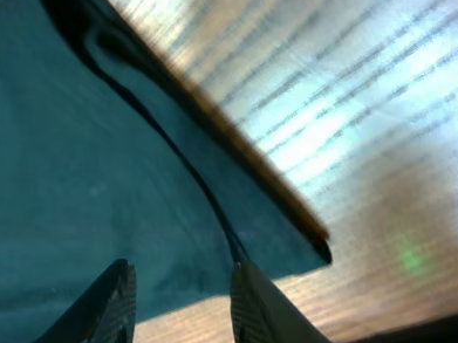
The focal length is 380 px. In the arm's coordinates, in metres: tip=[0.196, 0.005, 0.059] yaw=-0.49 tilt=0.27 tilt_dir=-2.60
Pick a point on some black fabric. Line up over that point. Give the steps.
Black fabric: at (12, 179)
Going straight down, the gripper lands at: (207, 124)
Offset right in the image ≈ -0.094 m
Offset up in the image ≈ -0.042 m
Image right, in the arm's axes = (cos(yaw), sin(yaw)) = (cos(-0.49), sin(-0.49)) = (0.882, -0.471)
Image up, in the arm's axes = (-sin(yaw), cos(yaw)) = (0.471, 0.882)
Move = offset right × image right + offset up × image up = -0.094 × (0.882, -0.471) + (-0.042) × (0.471, 0.882) = (-0.103, 0.007) m
Target = tip + move = (0.196, 0.005) + (-0.103, 0.007) = (0.093, 0.012) m
Length of the move = √((-0.103)² + 0.007²) = 0.103 m
Already lined up (within 0.02 m)? 0.103 ≥ 0.02, so no
